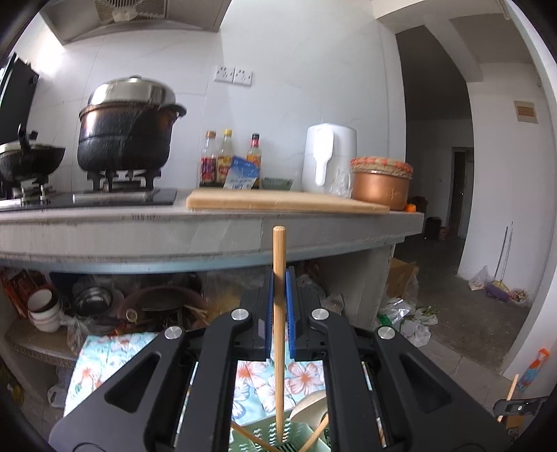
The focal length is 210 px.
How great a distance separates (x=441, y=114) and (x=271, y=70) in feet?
15.308

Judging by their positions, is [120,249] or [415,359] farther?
[120,249]

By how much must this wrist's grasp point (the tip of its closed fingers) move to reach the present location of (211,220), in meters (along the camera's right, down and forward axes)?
(-0.107, -0.035, 0.195)

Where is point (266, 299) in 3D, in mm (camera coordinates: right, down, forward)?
(-6, 35, 91)

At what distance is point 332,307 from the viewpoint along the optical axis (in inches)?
26.28

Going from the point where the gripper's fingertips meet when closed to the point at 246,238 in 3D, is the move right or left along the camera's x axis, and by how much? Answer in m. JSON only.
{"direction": "left", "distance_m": 0.055}

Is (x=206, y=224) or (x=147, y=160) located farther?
(x=147, y=160)

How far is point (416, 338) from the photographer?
94.1cm

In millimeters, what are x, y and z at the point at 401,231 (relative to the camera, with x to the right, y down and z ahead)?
(370, 31, 576)

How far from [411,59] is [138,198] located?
13.194 ft

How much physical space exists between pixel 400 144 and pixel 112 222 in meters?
1.737

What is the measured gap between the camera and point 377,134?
1240 millimetres

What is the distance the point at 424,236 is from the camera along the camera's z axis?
3790 millimetres

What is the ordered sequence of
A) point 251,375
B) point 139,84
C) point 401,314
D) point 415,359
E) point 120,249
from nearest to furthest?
point 415,359, point 120,249, point 251,375, point 139,84, point 401,314

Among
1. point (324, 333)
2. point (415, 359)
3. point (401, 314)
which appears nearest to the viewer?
point (415, 359)

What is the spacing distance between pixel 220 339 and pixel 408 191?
2.312ft

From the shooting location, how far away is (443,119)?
130.65 inches

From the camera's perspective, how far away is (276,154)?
0.957 metres

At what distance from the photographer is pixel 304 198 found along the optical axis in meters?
0.475

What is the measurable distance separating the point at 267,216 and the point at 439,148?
5.056 metres

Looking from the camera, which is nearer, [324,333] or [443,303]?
[324,333]

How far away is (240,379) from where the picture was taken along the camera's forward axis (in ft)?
0.934

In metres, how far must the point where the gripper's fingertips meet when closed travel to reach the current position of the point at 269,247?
0.250

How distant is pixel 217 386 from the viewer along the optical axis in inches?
1.79

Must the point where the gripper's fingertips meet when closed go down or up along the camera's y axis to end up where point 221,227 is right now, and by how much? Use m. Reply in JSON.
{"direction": "up", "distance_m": 0.024}

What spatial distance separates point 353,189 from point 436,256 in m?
2.961

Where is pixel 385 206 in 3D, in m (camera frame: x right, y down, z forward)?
(0.258, -0.036, 0.479)
